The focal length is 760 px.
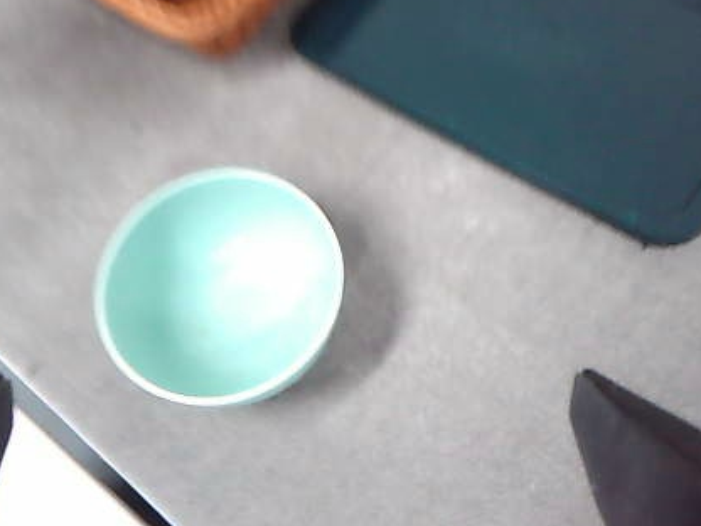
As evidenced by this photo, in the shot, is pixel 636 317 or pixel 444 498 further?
pixel 636 317

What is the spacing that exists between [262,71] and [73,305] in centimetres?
18.5

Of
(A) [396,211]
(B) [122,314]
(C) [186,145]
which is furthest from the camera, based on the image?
(C) [186,145]

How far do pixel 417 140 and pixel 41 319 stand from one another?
23.8 centimetres

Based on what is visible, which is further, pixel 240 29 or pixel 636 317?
pixel 240 29

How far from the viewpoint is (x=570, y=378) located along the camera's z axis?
37.8 cm

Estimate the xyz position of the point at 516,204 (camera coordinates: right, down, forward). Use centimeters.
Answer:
(8.9, -3.2, 41.8)

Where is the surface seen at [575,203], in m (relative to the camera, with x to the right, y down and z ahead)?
(0.118, -0.032, 0.410)

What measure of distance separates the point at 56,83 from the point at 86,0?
72mm

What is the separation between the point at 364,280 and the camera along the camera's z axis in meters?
0.410

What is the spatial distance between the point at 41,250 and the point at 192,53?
160 millimetres

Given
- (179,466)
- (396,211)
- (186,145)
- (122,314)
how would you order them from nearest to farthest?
1. (122,314)
2. (179,466)
3. (396,211)
4. (186,145)

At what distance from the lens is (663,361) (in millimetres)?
377

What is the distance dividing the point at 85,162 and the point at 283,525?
0.249 meters

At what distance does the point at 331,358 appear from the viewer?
0.395 meters

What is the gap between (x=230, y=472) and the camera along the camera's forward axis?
37.7 centimetres

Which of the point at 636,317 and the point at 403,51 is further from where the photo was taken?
the point at 403,51

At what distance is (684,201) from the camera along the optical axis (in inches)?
15.87

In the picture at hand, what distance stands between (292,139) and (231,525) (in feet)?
0.713

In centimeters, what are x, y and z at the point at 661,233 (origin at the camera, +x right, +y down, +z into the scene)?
(15.5, -1.5, 39.5)

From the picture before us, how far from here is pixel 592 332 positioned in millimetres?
385

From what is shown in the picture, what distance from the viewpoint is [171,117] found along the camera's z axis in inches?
18.46

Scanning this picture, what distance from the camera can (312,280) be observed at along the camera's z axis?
0.410m
